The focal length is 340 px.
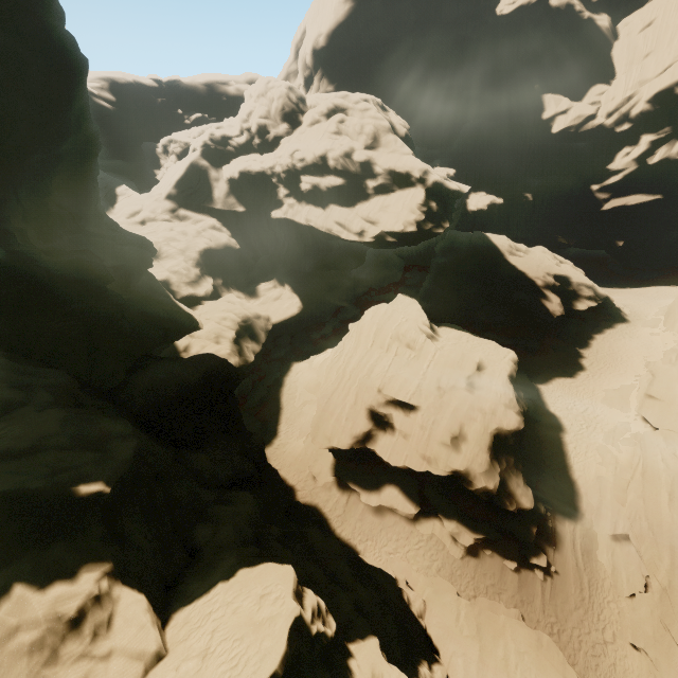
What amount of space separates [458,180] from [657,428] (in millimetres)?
53294

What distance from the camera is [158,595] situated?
10516 mm

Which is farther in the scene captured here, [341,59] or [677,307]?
[341,59]

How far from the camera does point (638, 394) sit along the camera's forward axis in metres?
26.6

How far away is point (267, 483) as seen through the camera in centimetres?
1864

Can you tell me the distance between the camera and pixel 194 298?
3538 cm

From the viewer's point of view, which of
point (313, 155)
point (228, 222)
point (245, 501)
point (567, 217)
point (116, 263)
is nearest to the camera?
point (245, 501)

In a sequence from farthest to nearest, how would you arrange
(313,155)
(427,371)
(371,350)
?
(313,155) → (371,350) → (427,371)

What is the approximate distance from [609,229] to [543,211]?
10.6 meters

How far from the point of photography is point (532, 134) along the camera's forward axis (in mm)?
62594

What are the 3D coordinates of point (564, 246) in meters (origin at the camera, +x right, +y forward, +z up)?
(39.93, 60.12, 16.44)

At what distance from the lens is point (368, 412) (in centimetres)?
2478

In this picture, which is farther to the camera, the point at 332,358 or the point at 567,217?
the point at 567,217

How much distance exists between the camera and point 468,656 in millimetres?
14305

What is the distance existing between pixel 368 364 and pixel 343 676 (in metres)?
18.5

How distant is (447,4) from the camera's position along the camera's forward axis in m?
65.1

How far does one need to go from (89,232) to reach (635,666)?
3915 cm

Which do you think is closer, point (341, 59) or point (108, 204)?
point (108, 204)

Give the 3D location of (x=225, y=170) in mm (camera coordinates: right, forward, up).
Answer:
(-15044, 44781, 22321)

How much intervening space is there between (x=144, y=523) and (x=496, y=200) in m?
68.2

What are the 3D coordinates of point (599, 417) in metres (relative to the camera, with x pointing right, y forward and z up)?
(21.77, 28.38, -6.61)

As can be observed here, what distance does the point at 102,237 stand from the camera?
72.7ft

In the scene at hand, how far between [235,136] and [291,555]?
52278 millimetres
